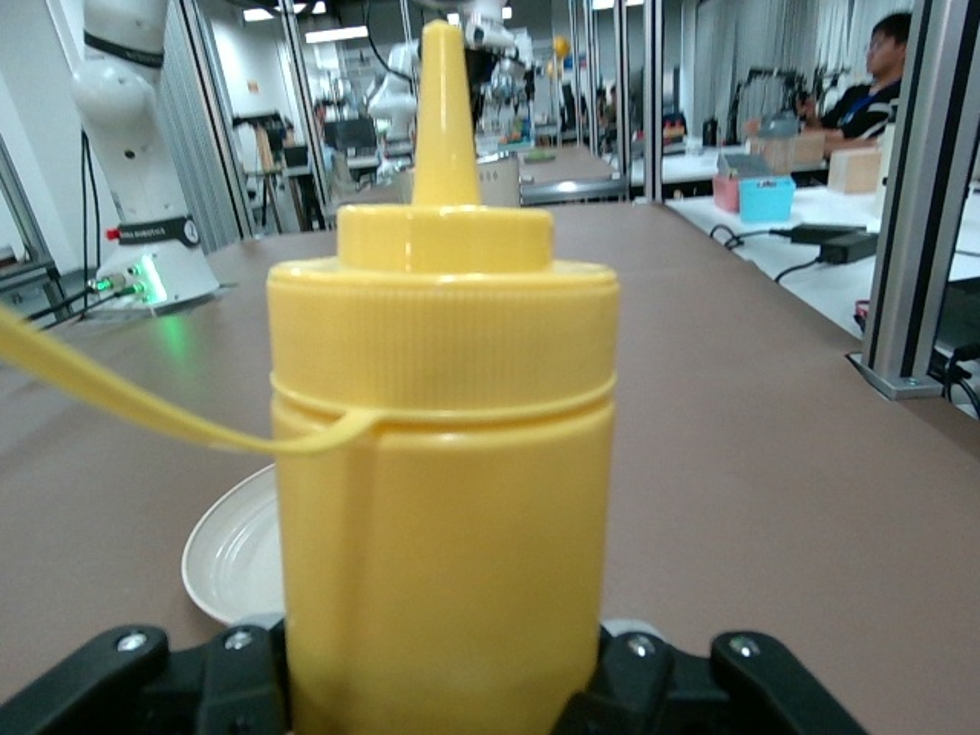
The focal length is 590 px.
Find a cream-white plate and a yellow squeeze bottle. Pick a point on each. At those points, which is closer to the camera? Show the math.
Cream-white plate: pixel (233, 558), depth ≈ 37.3 cm
Yellow squeeze bottle: pixel (444, 536), depth ≈ 7.8 cm
Comparison: 7.8 < 37.3
Answer: yellow squeeze bottle
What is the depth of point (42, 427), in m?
0.617
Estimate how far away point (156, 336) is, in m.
0.891
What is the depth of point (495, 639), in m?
0.084
